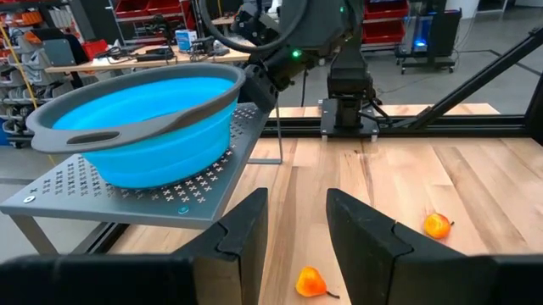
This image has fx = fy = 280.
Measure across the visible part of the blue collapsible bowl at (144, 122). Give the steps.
Physical size: about 14.6 cm
Edges: (52, 153), (235, 107)
Size in pixels = sqrt((235 - 52)^2 + (153 - 107)^2) = 189 px
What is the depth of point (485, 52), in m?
3.472
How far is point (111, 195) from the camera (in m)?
0.266
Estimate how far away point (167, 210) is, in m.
0.238
